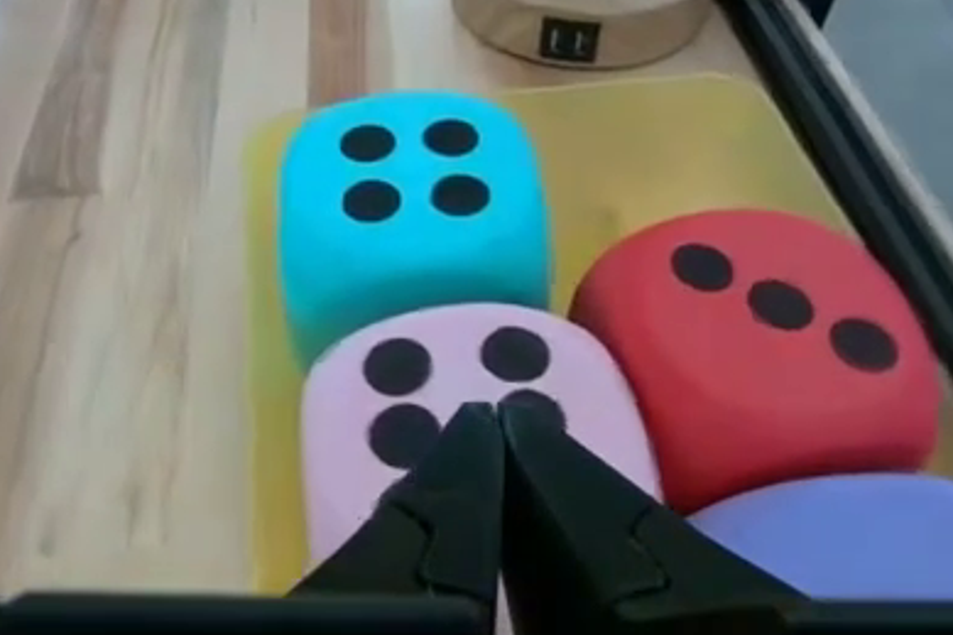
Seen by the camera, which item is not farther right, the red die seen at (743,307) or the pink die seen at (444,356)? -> the pink die
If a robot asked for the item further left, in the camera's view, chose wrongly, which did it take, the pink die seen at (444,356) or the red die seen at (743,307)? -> the red die
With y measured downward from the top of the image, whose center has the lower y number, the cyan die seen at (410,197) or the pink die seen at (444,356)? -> the cyan die
